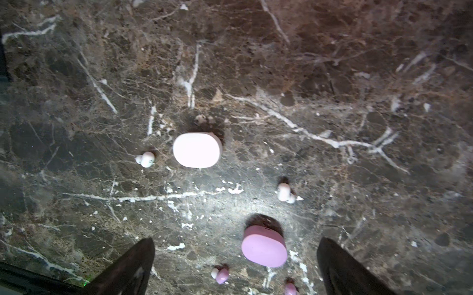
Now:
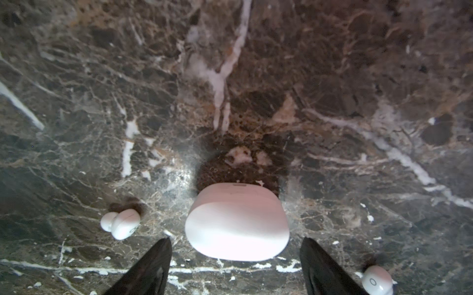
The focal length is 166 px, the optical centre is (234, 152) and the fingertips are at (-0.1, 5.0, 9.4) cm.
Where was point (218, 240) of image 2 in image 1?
[187, 151]
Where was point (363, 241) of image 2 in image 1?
[272, 166]
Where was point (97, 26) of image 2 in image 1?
[143, 69]
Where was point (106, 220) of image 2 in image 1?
[138, 158]
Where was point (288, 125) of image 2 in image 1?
[219, 102]
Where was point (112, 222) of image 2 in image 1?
[141, 157]
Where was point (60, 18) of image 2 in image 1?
[131, 68]
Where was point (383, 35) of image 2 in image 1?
[249, 61]
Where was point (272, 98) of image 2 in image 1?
[211, 90]
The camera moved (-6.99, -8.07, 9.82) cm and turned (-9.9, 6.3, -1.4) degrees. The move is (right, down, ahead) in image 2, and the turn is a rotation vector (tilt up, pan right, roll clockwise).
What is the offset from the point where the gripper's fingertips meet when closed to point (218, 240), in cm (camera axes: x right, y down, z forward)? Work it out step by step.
Match in image 1: (187, 151)
Lens distortion: small
With the camera's turn undone = (187, 151) rotated by (9.9, -6.3, 1.4) degrees = (166, 120)
Shift in y = 120 - 240 = -120 px
Pixels from centre = 120 - 152 = -32 px
Depth = (focal length × move down - pixels from centre × move ahead) / shift = (166 × (-8.07) - (-32) × 9.82) / (-120) = (-1339.62 - (-314.24)) / (-120) = -1025.38 / (-120) = 8.5 cm
Right of the camera ≈ -0.9 cm
Down from the camera ≈ 4.2 cm
From the fingertips = (right, down, depth) - fingertips = (-0.9, 4.2, 8.5) - (-0.1, 5.0, 9.4) = (-0.8, -0.8, -0.9) cm
Between the fingers? maybe
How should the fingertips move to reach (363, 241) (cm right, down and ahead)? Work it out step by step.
Match in image 1: (272, 166)
Lens distortion: small
With the camera's turn undone = (272, 166) rotated by (9.9, -6.3, 1.4) degrees = (253, 138)
Shift in x = 253 - 363 = -110 px
Pixels from centre = 253 - 234 = 19 px
Depth = (focal length × move right - pixels from centre × move ahead) / shift = (166 × (-6.99) - 19 × 9.82) / (-110) = (-1160.34 - 186.58) / (-110) = -1346.92 / (-110) = 12.2 cm
Right of the camera ≈ 9.5 cm
Down from the camera ≈ 6.1 cm
From the fingertips = (right, down, depth) - fingertips = (9.5, 6.1, 12.2) - (-0.1, 5.0, 9.4) = (9.6, 1.1, 2.8) cm
Between the fingers? no
